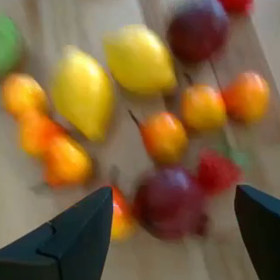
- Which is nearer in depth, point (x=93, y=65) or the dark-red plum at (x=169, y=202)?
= dark-red plum at (x=169, y=202)
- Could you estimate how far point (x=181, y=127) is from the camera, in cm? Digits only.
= 19
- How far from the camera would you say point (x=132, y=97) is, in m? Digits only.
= 0.23
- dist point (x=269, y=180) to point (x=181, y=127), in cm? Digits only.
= 7
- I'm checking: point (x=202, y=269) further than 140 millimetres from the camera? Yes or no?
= Yes
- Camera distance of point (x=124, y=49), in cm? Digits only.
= 20
